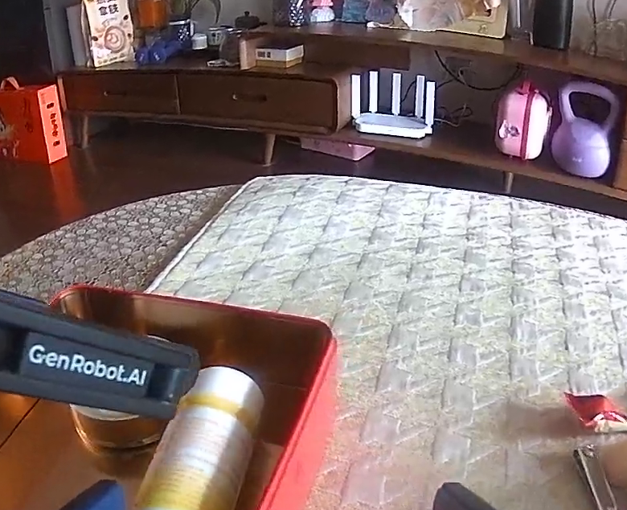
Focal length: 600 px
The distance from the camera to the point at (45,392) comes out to 5 inches.
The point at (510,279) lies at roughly 19 inches from the camera.
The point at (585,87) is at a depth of 59 inches.
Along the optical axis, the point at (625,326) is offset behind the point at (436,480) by 5 inches.
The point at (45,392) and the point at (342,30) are 73 inches apart.
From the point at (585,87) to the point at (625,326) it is 51 inches.
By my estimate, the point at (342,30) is 71 inches from the camera.
